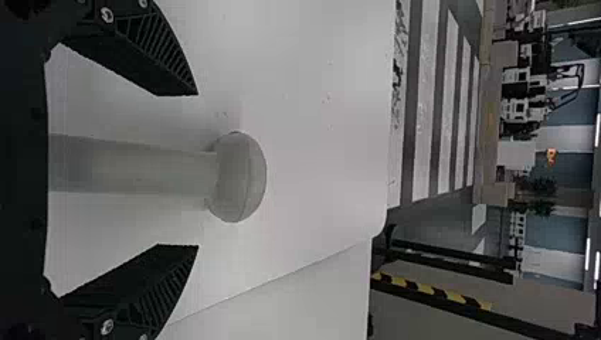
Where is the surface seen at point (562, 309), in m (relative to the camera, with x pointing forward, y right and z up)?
(1.954, 1.640, -0.902)

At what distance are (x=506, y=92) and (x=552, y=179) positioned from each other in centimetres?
654.5

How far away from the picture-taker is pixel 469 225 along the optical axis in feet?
18.953

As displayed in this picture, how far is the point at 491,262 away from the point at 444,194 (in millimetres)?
1923

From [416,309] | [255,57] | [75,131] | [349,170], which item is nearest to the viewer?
[75,131]

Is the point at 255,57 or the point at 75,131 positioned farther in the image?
the point at 255,57

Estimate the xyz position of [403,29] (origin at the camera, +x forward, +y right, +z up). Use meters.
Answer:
(2.568, 0.821, 1.173)

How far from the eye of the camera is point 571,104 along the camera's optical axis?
1169.7 centimetres

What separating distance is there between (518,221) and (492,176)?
783.1cm

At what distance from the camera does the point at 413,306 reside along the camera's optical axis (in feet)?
6.785

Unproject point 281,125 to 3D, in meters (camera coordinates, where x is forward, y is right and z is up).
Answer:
(0.339, -0.026, 0.048)

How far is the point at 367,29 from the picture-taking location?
48.2 cm

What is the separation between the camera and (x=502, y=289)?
2158 mm

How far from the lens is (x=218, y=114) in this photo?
27.3 centimetres

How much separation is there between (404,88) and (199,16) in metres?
2.661

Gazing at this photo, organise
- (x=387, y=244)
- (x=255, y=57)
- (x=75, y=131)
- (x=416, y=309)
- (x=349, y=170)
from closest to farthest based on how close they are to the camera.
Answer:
(x=75, y=131) < (x=255, y=57) < (x=349, y=170) < (x=416, y=309) < (x=387, y=244)

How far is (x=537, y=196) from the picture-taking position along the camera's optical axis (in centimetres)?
1215.4

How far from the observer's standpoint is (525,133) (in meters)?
8.362

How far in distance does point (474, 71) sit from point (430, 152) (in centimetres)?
272.8

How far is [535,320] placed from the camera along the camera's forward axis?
1814mm

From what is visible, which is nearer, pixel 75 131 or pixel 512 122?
pixel 75 131

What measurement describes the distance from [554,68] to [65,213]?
37.452 ft

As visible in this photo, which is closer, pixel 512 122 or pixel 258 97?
pixel 258 97
